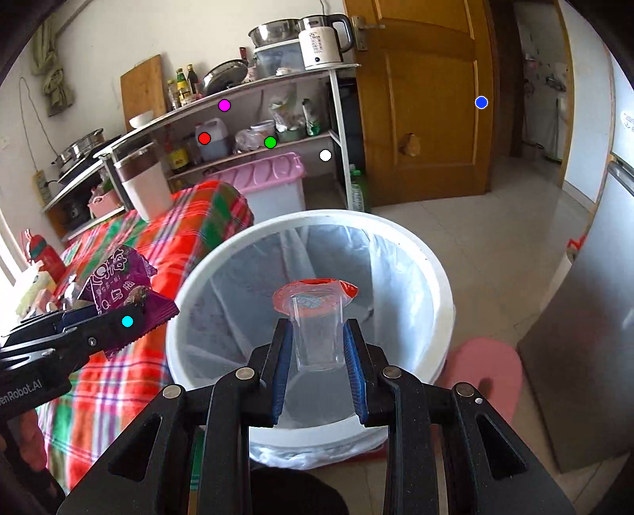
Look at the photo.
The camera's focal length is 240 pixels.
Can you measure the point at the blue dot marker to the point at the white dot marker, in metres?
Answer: ~0.943 meters
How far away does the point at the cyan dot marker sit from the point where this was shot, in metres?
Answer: ~0.105 meters
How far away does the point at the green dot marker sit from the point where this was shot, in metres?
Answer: ~1.080 meters
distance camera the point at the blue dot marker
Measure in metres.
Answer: ~0.816 meters
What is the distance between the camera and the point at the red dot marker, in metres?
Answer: ~1.014 meters
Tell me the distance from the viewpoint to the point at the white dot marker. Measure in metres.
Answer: ~1.277 meters
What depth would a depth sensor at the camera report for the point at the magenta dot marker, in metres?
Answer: ~1.029 meters
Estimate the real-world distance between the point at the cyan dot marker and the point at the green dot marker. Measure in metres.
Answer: ~1.177 meters
